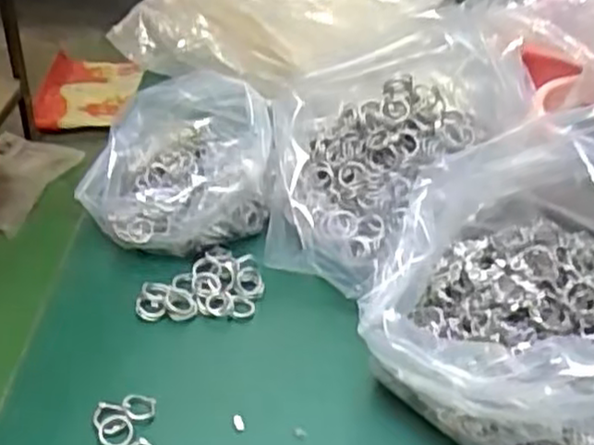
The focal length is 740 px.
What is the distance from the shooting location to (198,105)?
588 mm

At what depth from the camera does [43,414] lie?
1.410 ft

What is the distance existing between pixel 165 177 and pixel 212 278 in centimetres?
9.3

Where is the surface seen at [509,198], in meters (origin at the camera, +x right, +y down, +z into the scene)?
(0.135, -0.015, 0.499)

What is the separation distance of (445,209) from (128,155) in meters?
0.251

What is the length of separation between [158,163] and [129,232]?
70mm

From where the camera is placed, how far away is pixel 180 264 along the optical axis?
0.554 meters

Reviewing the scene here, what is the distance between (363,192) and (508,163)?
0.391 feet

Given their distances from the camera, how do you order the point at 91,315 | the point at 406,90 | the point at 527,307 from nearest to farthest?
the point at 527,307 → the point at 91,315 → the point at 406,90

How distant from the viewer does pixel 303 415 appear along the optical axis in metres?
0.462

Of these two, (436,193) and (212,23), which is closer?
(436,193)

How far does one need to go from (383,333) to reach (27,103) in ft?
5.240

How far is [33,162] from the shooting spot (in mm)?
1752

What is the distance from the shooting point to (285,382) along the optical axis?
18.95 inches

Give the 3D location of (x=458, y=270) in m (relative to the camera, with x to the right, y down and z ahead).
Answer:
(0.100, 0.031, 0.478)

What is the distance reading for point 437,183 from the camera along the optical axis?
48.3cm

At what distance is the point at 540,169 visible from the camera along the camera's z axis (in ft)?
1.568

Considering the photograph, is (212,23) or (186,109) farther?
(212,23)

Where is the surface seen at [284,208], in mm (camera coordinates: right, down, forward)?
(-10, -11, 587)

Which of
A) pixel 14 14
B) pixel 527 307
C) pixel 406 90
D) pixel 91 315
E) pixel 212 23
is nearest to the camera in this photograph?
pixel 527 307

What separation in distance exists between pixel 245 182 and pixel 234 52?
0.242 metres

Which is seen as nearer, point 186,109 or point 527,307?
point 527,307

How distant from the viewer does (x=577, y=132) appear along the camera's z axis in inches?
17.78
